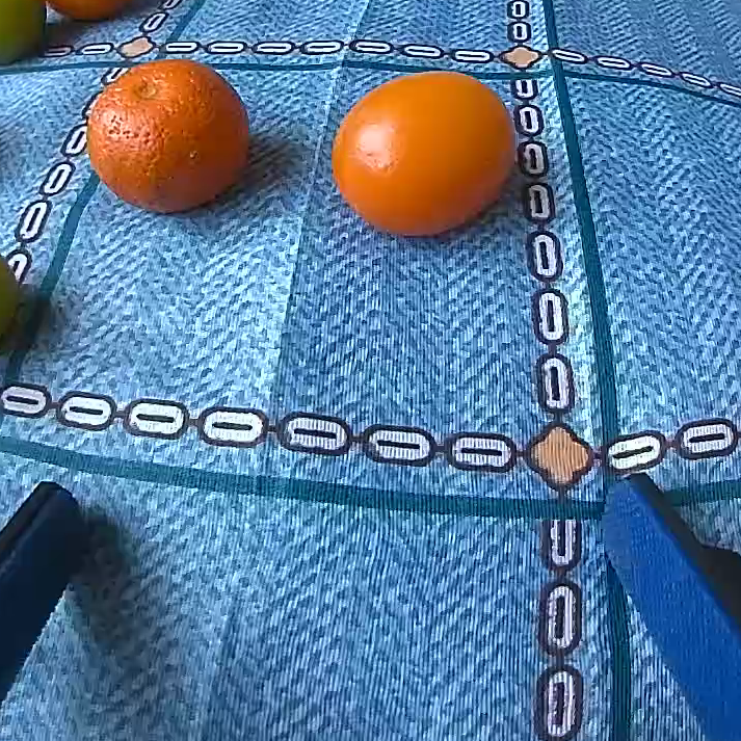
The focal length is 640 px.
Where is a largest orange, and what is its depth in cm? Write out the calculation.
Pixel: (426, 151)
Opposite edges: (333, 153), (512, 153)
Size in pixels = 512 - 333 = 179 px
Physical size ≈ 3.9 cm
Distance = focal length · physical size / size in pixels = 640 · 3.9 / 179 = 13.9 cm
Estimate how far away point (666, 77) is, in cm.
18.3
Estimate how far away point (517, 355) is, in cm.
12.9
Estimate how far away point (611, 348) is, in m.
0.128
